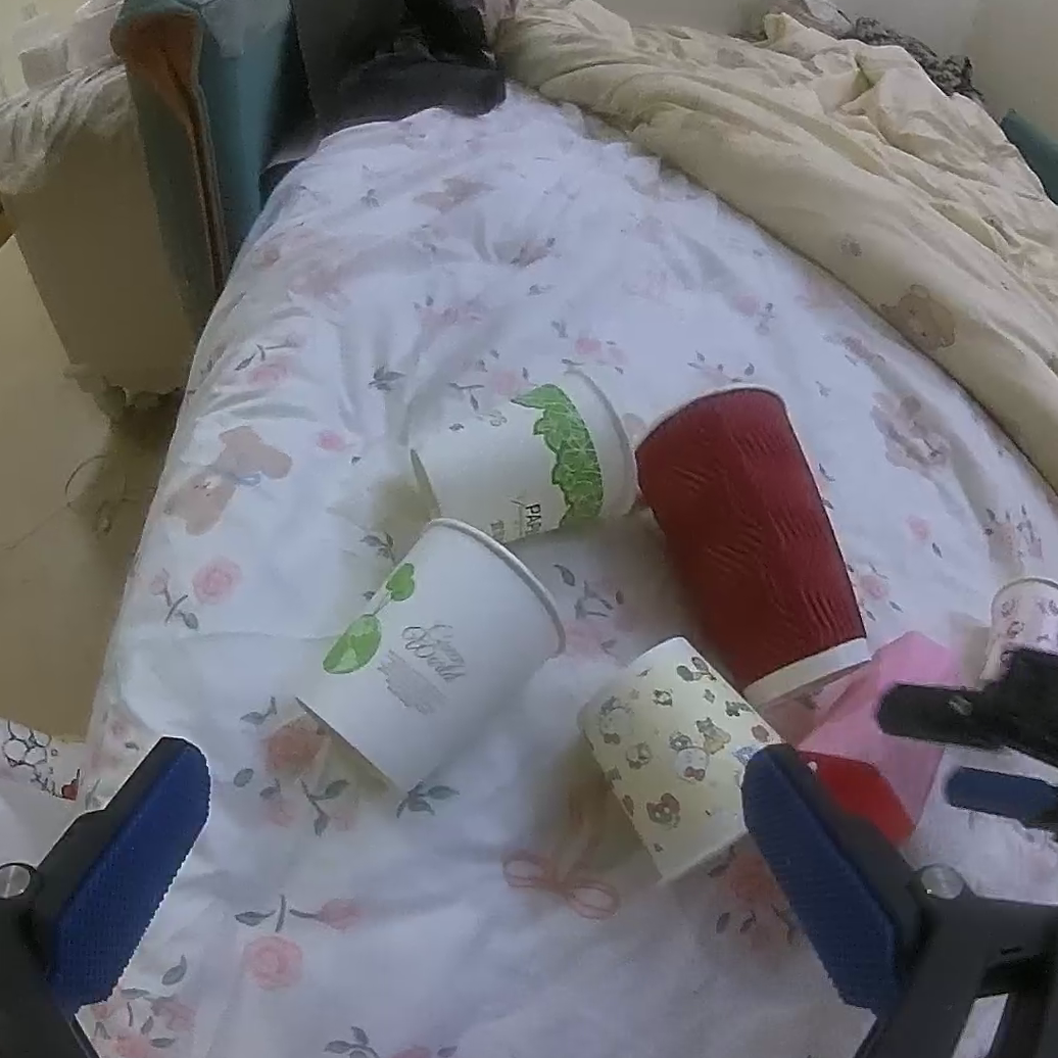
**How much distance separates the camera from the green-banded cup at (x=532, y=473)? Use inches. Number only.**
9.8

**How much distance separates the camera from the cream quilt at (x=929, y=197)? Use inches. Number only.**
20.2

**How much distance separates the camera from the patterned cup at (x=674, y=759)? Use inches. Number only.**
7.4

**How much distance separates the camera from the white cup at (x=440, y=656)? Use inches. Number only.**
7.8

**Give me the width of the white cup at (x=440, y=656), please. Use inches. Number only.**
2.2

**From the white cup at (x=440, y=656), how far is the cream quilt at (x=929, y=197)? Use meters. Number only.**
0.806

